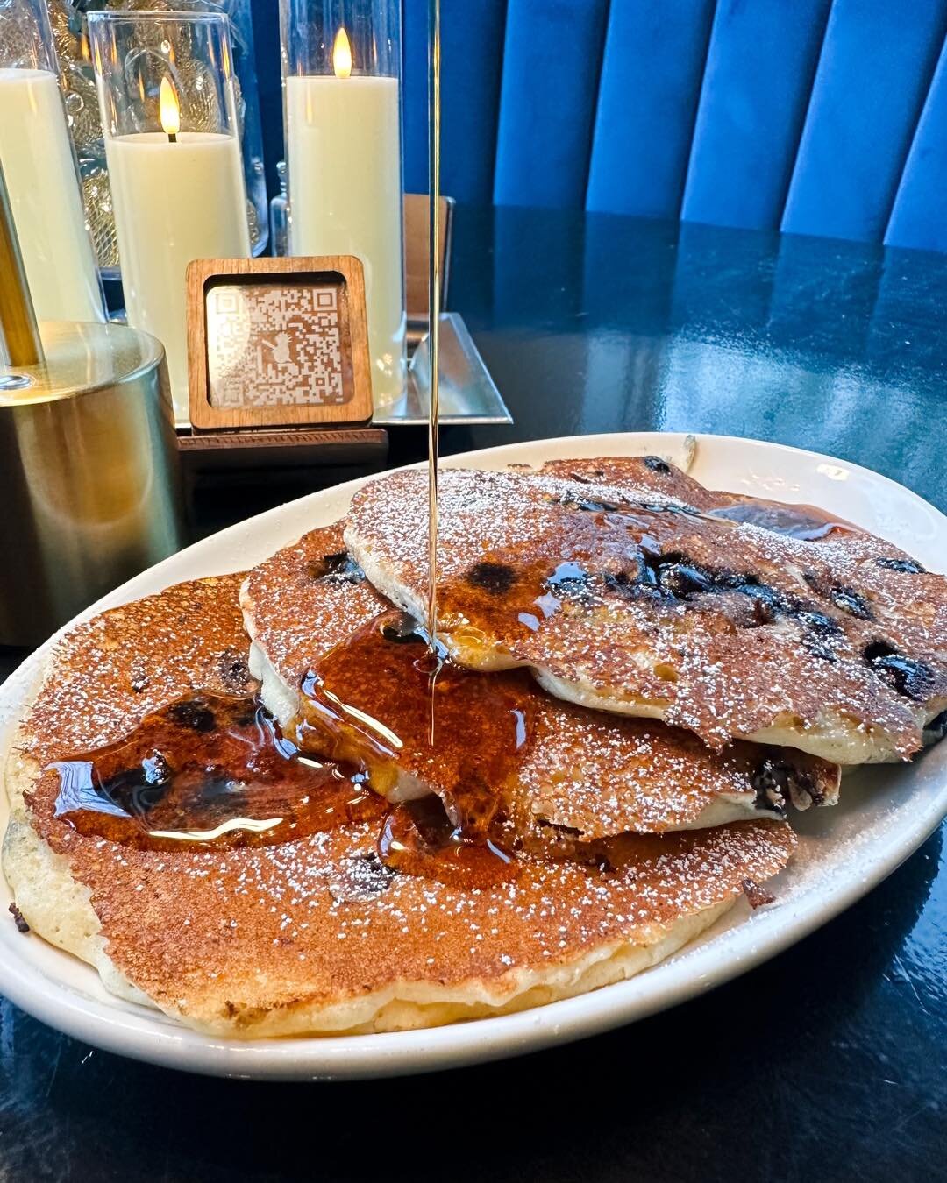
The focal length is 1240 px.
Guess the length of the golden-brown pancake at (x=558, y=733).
16 cm
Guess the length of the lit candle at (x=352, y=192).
16 cm
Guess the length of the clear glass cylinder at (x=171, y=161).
17 cm
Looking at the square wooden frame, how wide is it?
7 cm
